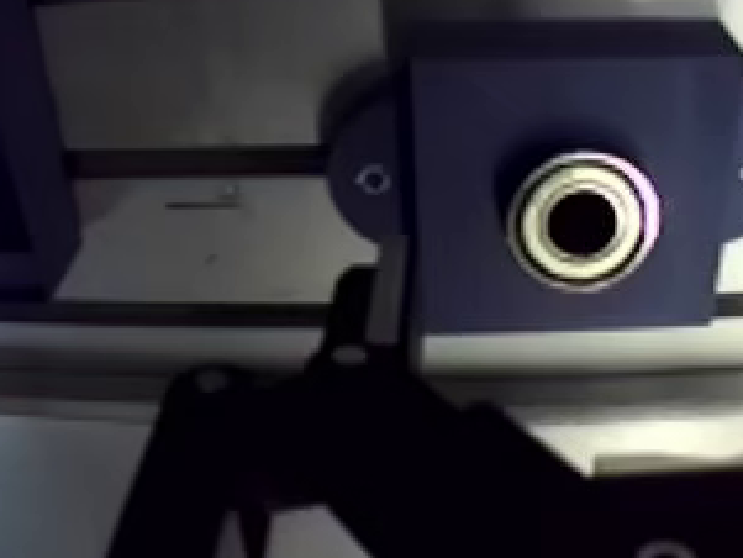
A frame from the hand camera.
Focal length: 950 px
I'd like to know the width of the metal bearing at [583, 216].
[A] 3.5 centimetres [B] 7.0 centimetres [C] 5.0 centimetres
[A]
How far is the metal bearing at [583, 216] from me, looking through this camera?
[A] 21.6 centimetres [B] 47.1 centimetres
[A]
